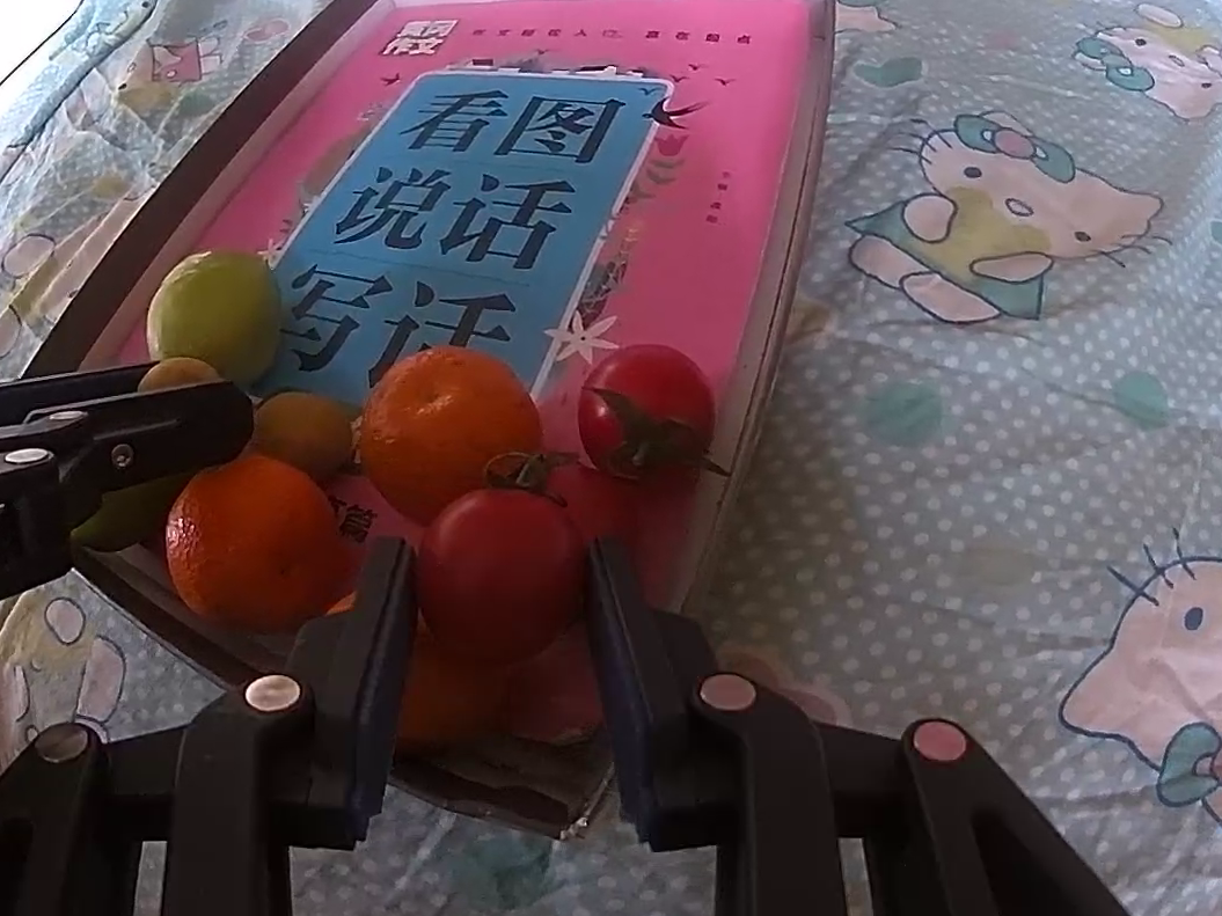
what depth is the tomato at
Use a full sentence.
The distance between the camera and the tomato comes out to 4.2 inches.
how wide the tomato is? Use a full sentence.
A gripper closing on the tomato needs an opening of about 1.0 inches.
